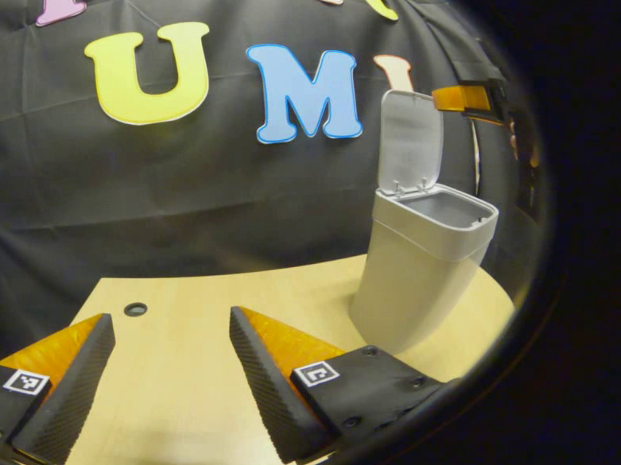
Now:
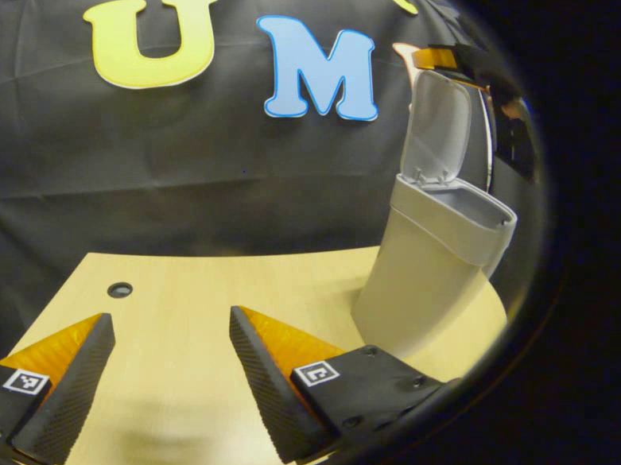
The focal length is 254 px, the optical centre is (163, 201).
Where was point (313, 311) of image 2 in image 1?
[313, 315]
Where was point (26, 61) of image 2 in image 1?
[32, 97]
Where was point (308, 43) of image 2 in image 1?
[294, 69]
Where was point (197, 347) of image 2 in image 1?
[211, 357]
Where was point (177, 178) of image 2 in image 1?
[181, 205]
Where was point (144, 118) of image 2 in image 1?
[147, 151]
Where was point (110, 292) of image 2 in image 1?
[126, 311]
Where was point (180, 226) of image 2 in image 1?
[186, 249]
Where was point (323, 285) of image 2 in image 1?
[321, 291]
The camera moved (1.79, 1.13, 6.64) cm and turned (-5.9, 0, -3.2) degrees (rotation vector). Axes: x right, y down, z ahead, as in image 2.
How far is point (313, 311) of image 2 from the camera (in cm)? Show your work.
Same point in image 1: (313, 315)
Lens distortion: too large to triangulate
Depth ≈ 48.4 cm
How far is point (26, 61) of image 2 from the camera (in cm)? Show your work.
Same point in image 1: (32, 97)
Lens distortion: too large to triangulate
Depth ≈ 64.7 cm
